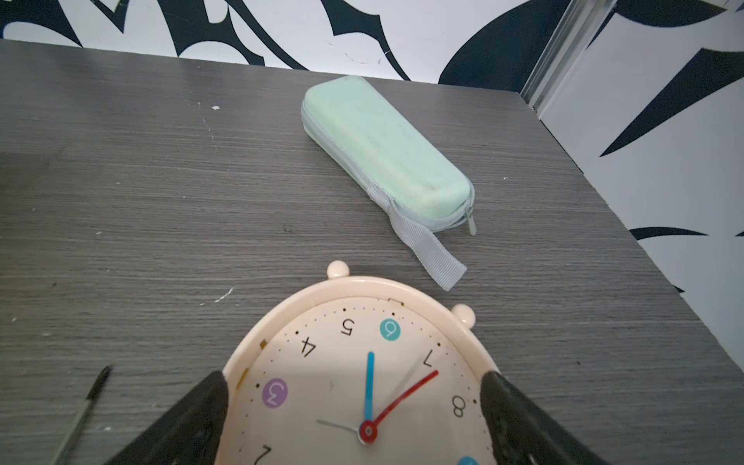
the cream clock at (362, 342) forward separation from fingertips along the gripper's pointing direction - 2.9 centimeters.
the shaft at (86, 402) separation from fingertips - 13.3 centimeters.
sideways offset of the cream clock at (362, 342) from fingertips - Right: 0.1 centimeters.
